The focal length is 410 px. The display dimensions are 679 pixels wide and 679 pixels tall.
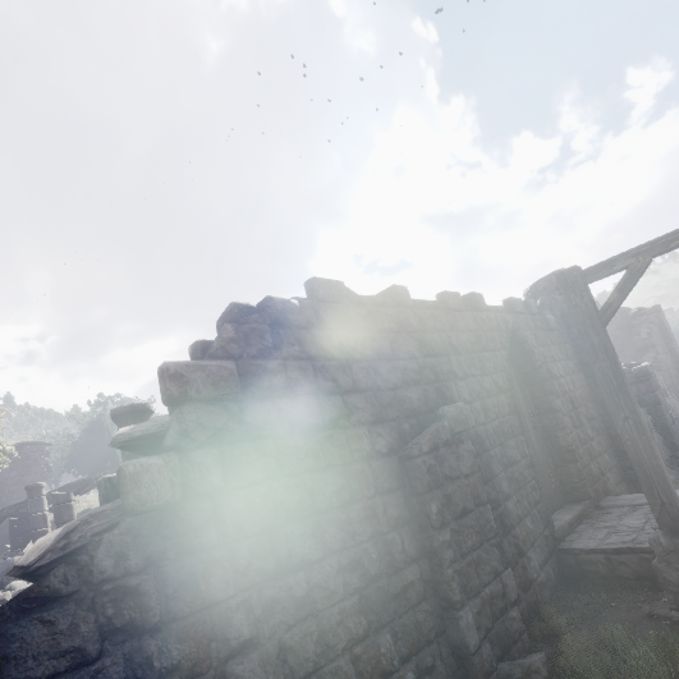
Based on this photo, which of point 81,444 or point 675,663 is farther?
point 81,444

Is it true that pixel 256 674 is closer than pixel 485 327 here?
Yes

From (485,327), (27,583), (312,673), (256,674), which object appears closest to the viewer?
(256,674)

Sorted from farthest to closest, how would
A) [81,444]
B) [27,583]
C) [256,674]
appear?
[81,444], [27,583], [256,674]

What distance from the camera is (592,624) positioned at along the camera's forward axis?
17.1ft

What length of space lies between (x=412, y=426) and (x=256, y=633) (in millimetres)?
3157

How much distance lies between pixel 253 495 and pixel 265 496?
124mm

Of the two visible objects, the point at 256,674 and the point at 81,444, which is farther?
the point at 81,444

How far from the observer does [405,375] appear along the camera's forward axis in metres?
5.87

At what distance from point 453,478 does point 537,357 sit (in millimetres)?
5384

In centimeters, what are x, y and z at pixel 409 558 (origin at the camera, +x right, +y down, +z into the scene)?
(81, 256, 463)

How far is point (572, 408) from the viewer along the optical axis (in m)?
10.1

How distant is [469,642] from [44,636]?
418 centimetres

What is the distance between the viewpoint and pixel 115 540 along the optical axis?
109 inches

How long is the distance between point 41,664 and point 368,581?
113 inches

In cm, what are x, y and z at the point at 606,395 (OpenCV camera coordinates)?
(353, 77, 555)

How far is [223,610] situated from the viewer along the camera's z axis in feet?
10.1

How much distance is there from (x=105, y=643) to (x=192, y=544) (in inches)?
31.6

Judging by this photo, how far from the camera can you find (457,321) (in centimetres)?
748

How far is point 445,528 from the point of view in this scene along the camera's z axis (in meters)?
4.87

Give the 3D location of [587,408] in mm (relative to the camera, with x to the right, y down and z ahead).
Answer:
(6390, 1835, 10787)

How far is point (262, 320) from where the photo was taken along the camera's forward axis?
4537 millimetres

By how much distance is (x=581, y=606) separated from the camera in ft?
19.2
